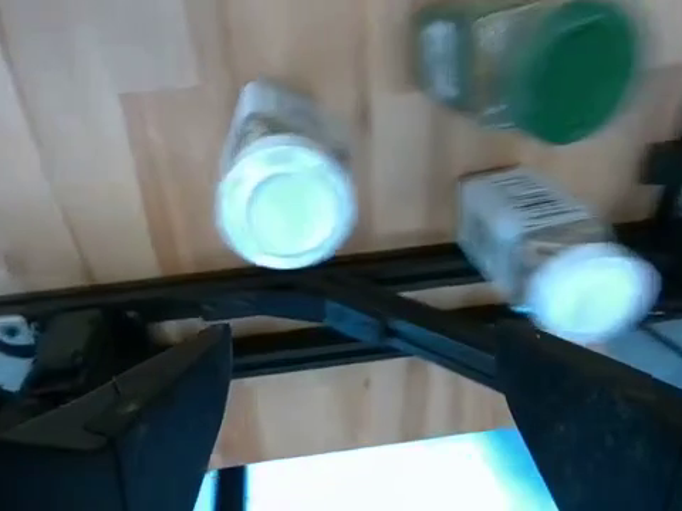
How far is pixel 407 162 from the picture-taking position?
26.4 cm

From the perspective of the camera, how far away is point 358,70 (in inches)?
9.20

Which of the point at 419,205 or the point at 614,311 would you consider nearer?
the point at 614,311

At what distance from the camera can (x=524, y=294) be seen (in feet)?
0.678

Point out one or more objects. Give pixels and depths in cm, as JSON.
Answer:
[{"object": "white-topped jar", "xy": [283, 206], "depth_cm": 14.8}, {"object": "green-topped jar", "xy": [540, 57], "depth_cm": 15.5}]

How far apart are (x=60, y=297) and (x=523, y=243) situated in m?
0.254

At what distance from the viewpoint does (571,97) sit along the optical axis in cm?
16.3

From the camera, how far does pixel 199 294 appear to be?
0.863 ft

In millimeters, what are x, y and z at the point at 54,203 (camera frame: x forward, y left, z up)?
(241, 156, 28)

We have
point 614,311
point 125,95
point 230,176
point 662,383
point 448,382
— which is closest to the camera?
point 662,383

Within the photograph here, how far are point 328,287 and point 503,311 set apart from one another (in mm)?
141

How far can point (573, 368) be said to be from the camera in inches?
3.09

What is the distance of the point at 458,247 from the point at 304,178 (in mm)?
173

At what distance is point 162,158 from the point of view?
0.784ft

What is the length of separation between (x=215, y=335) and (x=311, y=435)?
305 mm

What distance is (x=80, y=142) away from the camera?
0.227 m

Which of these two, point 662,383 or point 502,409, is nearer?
point 662,383

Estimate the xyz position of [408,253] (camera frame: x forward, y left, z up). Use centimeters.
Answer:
(29.2, -4.2, 0.1)
